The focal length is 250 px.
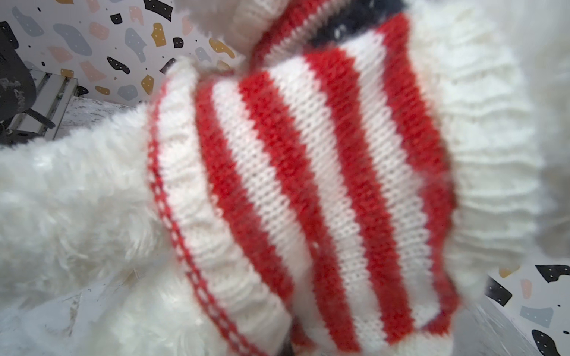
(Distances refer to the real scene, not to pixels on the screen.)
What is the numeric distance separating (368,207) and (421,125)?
0.075ft

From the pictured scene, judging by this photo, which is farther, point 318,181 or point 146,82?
point 146,82

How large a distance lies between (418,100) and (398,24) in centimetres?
2.0

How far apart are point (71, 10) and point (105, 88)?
13.4 centimetres

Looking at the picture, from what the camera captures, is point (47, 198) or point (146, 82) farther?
point (146, 82)

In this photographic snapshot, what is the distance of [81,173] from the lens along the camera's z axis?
6.5 cm

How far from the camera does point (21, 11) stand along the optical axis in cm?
39.8

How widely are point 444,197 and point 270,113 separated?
1.90 inches

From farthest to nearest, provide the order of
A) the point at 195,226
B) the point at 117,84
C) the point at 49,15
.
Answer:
the point at 117,84
the point at 49,15
the point at 195,226

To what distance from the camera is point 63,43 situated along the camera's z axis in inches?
17.46

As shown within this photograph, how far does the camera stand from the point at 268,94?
0.069 meters

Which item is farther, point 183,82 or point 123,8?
point 123,8

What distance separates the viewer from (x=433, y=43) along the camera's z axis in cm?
6.6

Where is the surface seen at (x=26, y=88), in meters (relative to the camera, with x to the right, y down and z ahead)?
(-0.244, -0.079, 0.220)

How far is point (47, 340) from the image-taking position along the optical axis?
0.612 ft

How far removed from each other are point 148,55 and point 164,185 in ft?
1.880

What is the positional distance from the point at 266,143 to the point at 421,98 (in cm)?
4.0

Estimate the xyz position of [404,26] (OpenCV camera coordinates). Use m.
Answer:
(0.031, -0.037, 0.069)

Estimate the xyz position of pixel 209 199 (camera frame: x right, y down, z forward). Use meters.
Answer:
(-0.019, 0.005, 0.063)

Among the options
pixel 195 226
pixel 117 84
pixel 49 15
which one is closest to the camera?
pixel 195 226

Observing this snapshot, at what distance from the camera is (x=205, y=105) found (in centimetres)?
6.9

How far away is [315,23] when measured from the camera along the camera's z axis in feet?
0.241

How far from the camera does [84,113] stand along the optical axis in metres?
0.415
